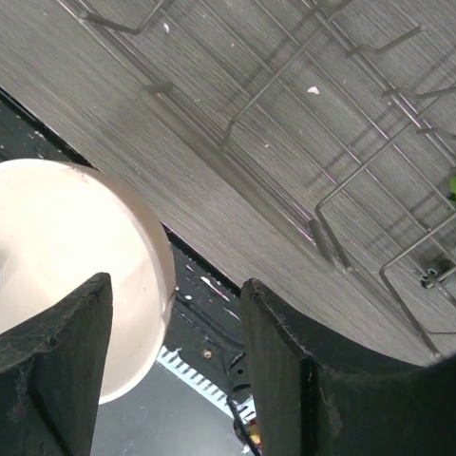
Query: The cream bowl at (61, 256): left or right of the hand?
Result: left
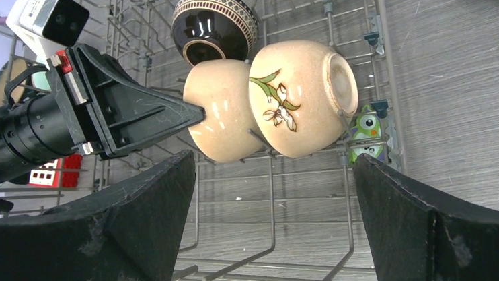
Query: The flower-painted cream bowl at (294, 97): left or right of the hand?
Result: right
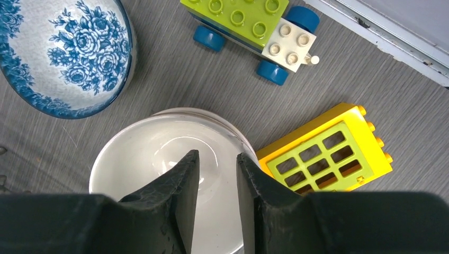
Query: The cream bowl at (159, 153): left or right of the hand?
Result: left
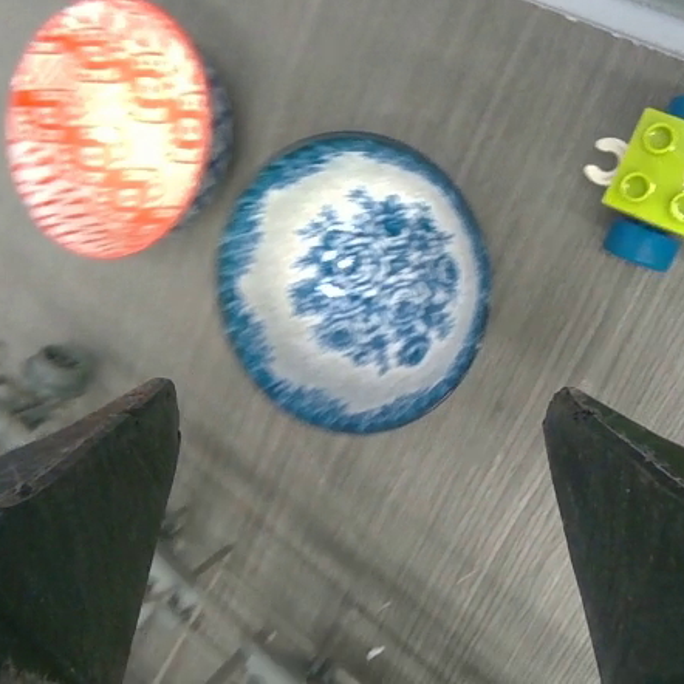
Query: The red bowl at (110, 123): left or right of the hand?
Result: left
